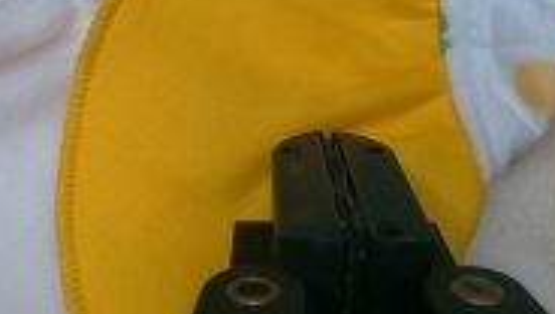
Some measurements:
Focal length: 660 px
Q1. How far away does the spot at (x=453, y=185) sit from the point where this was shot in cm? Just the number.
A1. 10.2

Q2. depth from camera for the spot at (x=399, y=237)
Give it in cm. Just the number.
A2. 7.5

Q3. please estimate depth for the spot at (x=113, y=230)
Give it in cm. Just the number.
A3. 9.8

